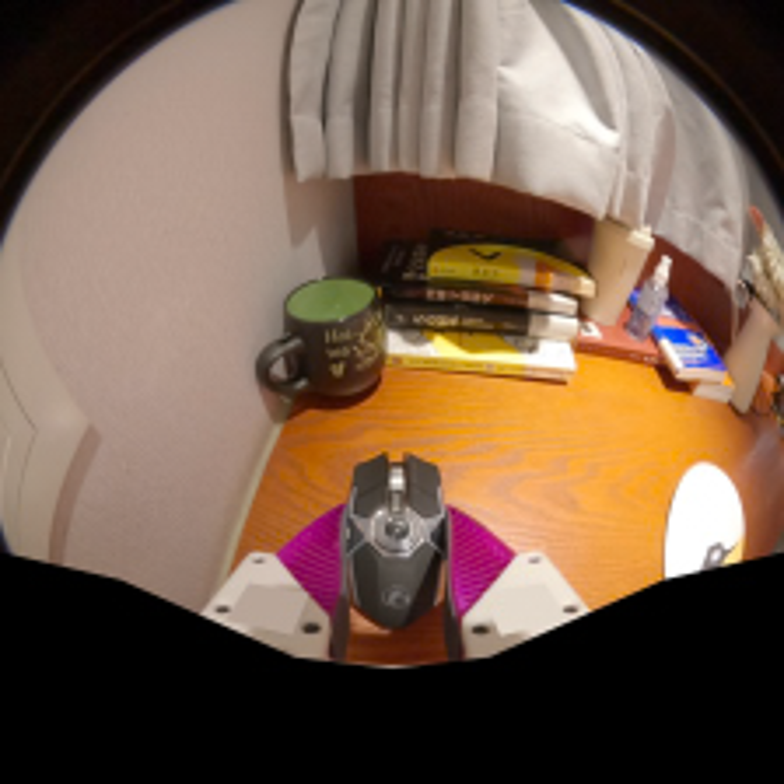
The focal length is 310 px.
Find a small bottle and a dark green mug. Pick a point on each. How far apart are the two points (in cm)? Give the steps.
Small bottle: pixel (638, 323), depth ≈ 31.7 cm
Dark green mug: pixel (334, 341), depth ≈ 23.6 cm
Offset in the image plane ≈ 39.7 cm
Depth offset = 31.7 − 23.6 = 8.1 cm
Total distance = √(offset in the image plane² + depth offset²) = √(39.7² + 8.1²) = 40.5 cm
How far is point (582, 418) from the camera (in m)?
0.28
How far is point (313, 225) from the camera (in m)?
0.29
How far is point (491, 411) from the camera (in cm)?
28.9
